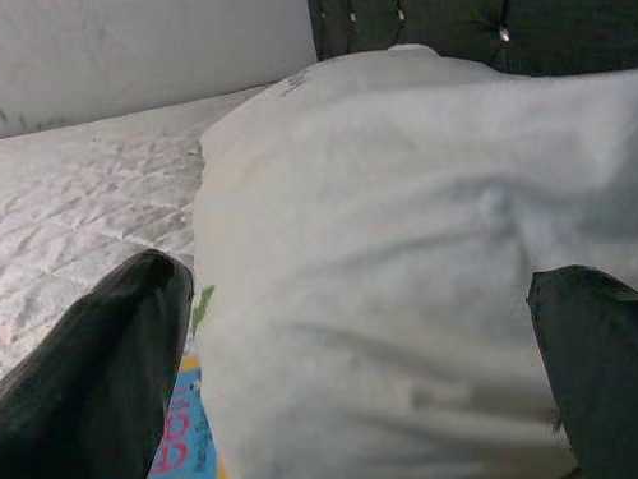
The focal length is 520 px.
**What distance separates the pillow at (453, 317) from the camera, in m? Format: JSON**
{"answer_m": 0.227}

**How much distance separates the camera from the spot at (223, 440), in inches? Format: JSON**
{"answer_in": 10.3}

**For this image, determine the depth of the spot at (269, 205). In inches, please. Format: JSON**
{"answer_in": 12.7}

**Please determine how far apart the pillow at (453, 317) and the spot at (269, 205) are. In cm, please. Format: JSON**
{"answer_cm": 14.2}

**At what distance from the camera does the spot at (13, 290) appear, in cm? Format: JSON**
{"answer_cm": 57.3}

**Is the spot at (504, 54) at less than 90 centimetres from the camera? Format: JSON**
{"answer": true}

